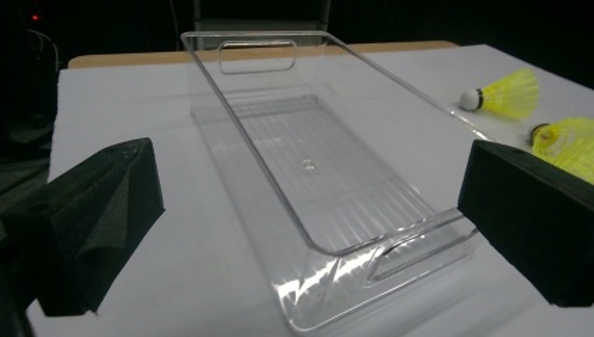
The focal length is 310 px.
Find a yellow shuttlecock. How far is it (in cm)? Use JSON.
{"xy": [507, 97], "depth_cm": 39.1}
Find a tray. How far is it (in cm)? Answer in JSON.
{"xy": [339, 149], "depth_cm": 30.2}
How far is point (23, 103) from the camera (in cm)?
126.2
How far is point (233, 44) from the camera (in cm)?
29.0
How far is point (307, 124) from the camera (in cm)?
33.0
